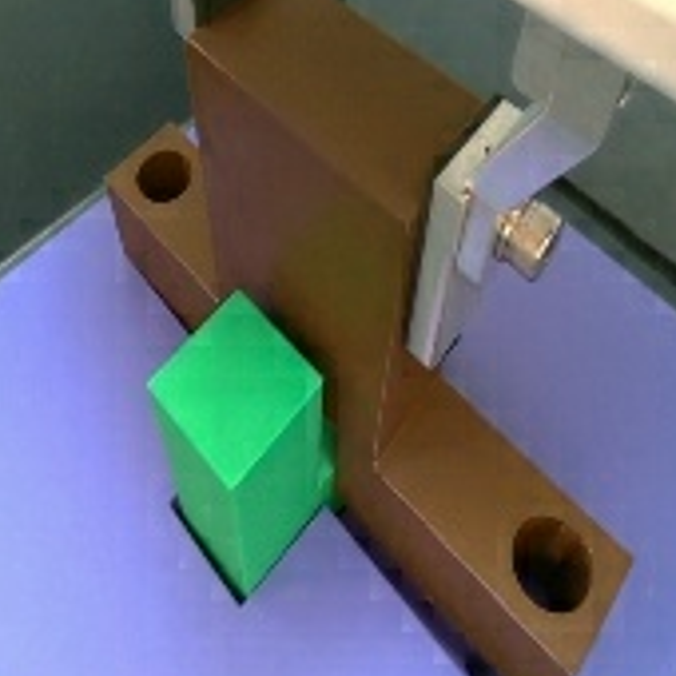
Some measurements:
how far away is the surface at <391, 395> from the camera in this shot
Answer in inches. Round it. -> 6
Give me the range from the camera to the surface at <495, 626>. Answer in inches. Round it. -> 6
What depth would a depth sensor at the camera report for the surface at <276, 200>, in inches? Round it. -> 5
Looking at this photo, what's the depth of the surface at <292, 351>, in inches? Round it. -> 6
What's the depth to the surface at <61, 252>, in inches? Round it. -> 9
